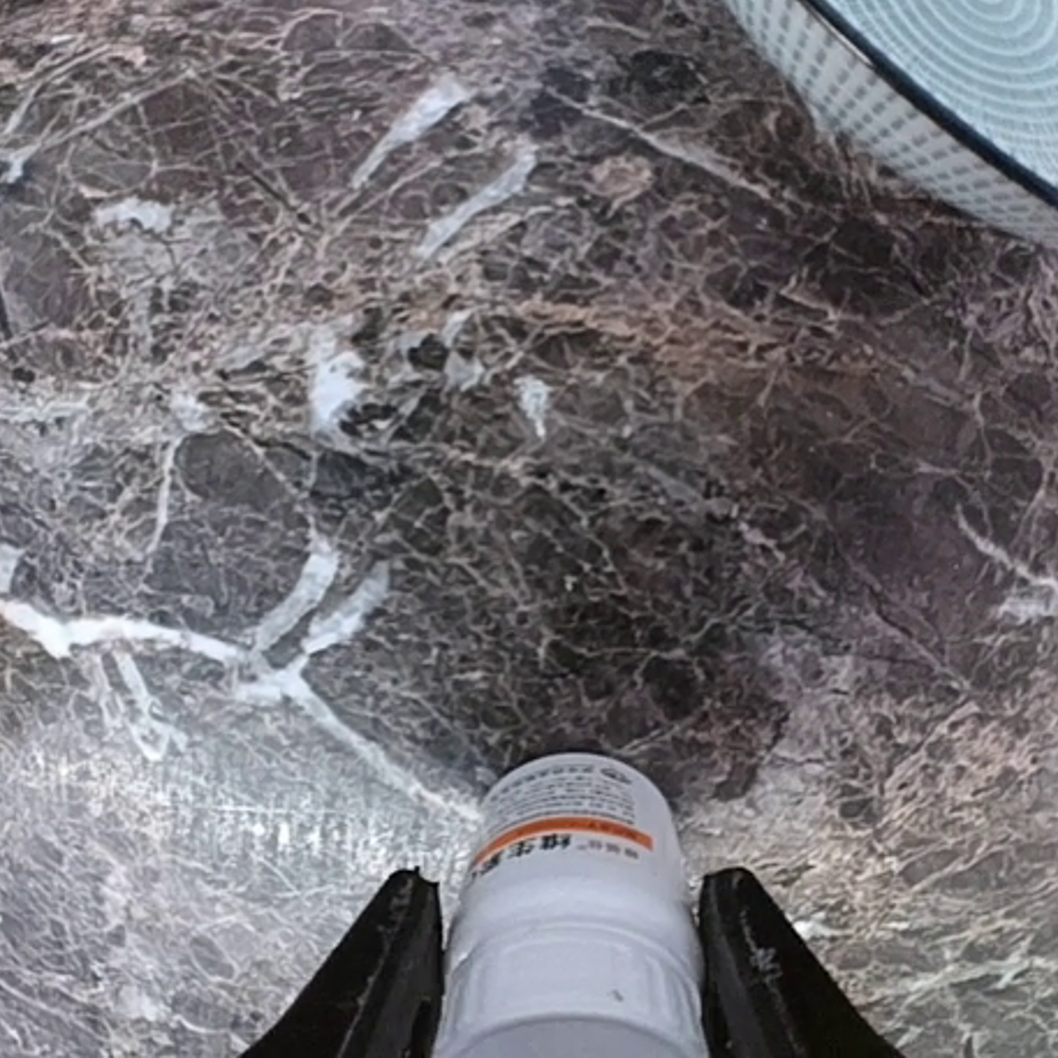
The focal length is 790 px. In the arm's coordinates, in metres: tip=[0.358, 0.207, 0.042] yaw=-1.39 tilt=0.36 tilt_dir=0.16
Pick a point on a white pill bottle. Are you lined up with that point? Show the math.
White pill bottle: at (575, 952)
Where the gripper would land: (569, 907)
Error right in the image ≈ 0.000 m
Error up in the image ≈ 0.007 m, after correcting for the viewing angle (in raw pixels, the point is below the landing spot)
Image right, in the arm's axes = (cos(yaw), sin(yaw)) = (cos(-1.39), sin(-1.39)) = (0.180, -0.984)
Image up, in the arm's axes = (-sin(yaw), cos(yaw)) = (0.984, 0.180)
Move = error right × image right + error up × image up = 0.000 × (0.180, -0.984) + 0.007 × (0.984, 0.180) = (0.007, 0.001) m
New position = tip + move = (0.358, 0.207) + (0.007, 0.001) = (0.365, 0.208) m
Distance to move = √(0.007² + 0.001²) = 0.007 m
Lined up (within 0.02 m)? 0.007 < 0.02, so yes
